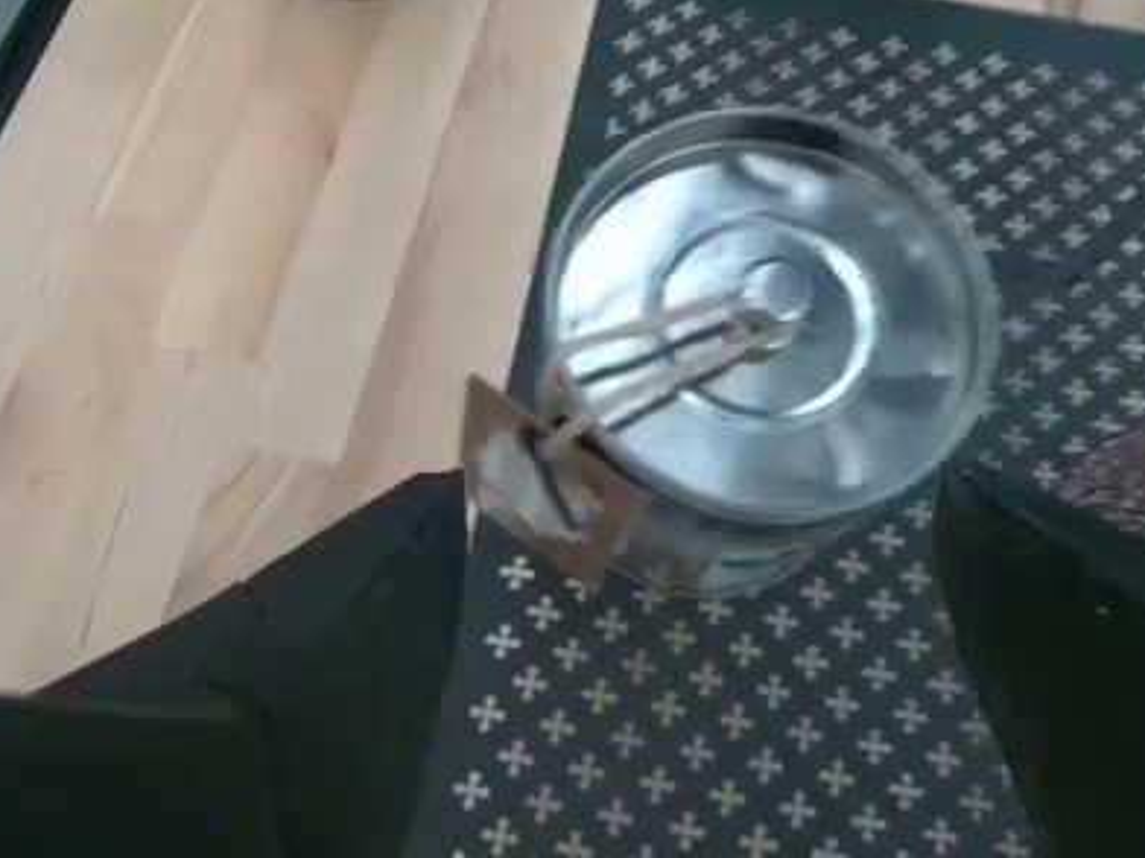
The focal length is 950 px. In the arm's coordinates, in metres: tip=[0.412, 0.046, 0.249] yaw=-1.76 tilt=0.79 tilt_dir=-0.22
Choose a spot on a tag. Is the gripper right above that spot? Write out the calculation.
Tag: pixel (535, 485)
Where the gripper would land: (647, 638)
Gap right in the image: about -0.024 m
Gap up in the image: about 0.017 m
Image right, in the arm's axes = (cos(yaw), sin(yaw)) = (cos(-1.76), sin(-1.76)) = (-0.188, -0.982)
Image up, in the arm's axes = (-sin(yaw), cos(yaw)) = (0.982, -0.188)
Move = gap right * image right + gap up * image up = -0.024 * (-0.188, -0.982) + 0.017 * (0.982, -0.188) = (0.021, 0.020) m
Target = tip + move = (0.412, 0.046) + (0.021, 0.020) = (0.433, 0.066) m
Length of the move = sqrt(0.021^2 + 0.020^2) = 0.029 m
Lined up (within 0.02 m)? 0.029 >= 0.02, so no
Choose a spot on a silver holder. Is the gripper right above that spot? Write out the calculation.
Silver holder: pixel (775, 363)
Where the gripper would land: (647, 638)
Gap right in the image: about 0.016 m
Gap up in the image: about 0.033 m
Image right, in the arm's axes = (cos(yaw), sin(yaw)) = (cos(-1.76), sin(-1.76)) = (-0.188, -0.982)
Image up, in the arm's axes = (-sin(yaw), cos(yaw)) = (0.982, -0.188)
Move = gap right * image right + gap up * image up = 0.016 * (-0.188, -0.982) + 0.033 * (0.982, -0.188) = (0.029, -0.022) m
Target = tip + move = (0.412, 0.046) + (0.029, -0.022) = (0.441, 0.024) m
Length of the move = sqrt(0.029^2 + (-0.022)^2) = 0.036 m
Lined up (within 0.02 m)? 0.036 >= 0.02, so no
